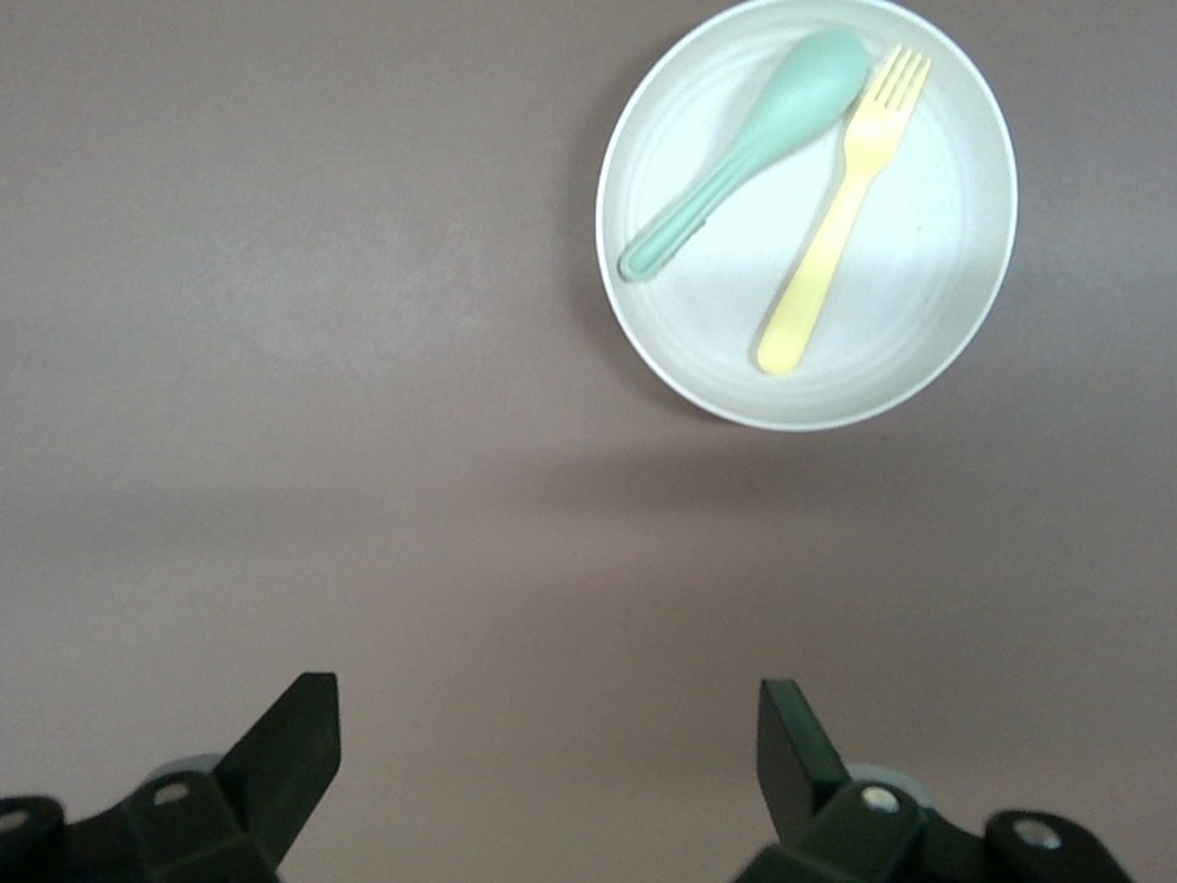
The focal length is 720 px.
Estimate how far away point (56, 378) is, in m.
0.364
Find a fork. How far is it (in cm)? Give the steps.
Position in the image: (876, 127)
Edges: (771, 373), (910, 50)
Apparent size = sqrt((910 - 771)**2 + (373 - 50)**2) = 352 px
Real size ~ 16.2 cm
Depth = focal length * real size / apparent size = 720 * 16.2 / 352 = 33.1 cm
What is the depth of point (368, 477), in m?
0.379
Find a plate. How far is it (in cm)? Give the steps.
Position in the image: (925, 258)
Edges: (596, 215), (1016, 215)
Apparent size = 1016 - 596 = 420 px
Real size ~ 20.1 cm
Depth = focal length * real size / apparent size = 720 * 20.1 / 420 = 34.5 cm
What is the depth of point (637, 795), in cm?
41.9
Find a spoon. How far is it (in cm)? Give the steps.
Position in the image: (819, 78)
Edges: (645, 278), (856, 37)
Apparent size = sqrt((856 - 645)**2 + (278 - 37)**2) = 320 px
Real size ~ 14.5 cm
Depth = focal length * real size / apparent size = 720 * 14.5 / 320 = 32.6 cm
